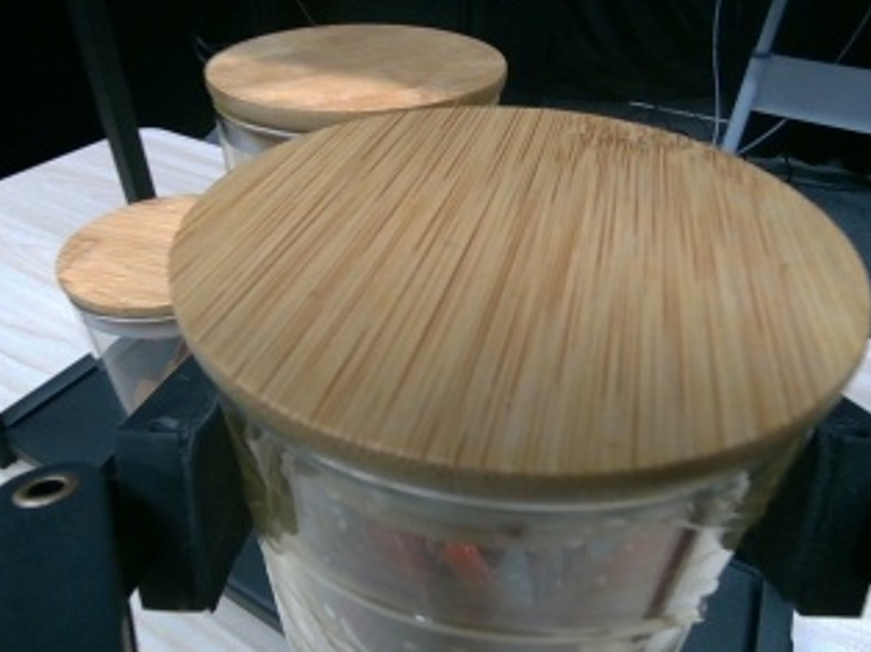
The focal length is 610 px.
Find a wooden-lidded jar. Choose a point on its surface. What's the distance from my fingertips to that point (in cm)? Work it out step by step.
Where the fingertips would meet: at (470, 353), depth ≈ 11.2 cm
Wooden-lidded jar: at (112, 256), depth ≈ 18.8 cm
Ahead = object depth − fingertip depth = 18.8 − 11.2 = 7.6 cm
Right of the fingertips ≈ -10.6 cm
Down from the fingertips ≈ -2.6 cm
Total distance = √(ahead² + right² + down²) = √(7.6² + (-10.6)² + (-2.6)²) = 13.3 cm
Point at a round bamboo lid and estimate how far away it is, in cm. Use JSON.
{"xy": [300, 79], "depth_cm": 12.3}
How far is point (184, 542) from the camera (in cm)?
6.7
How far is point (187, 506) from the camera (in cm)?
6.6
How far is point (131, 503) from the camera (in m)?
0.066
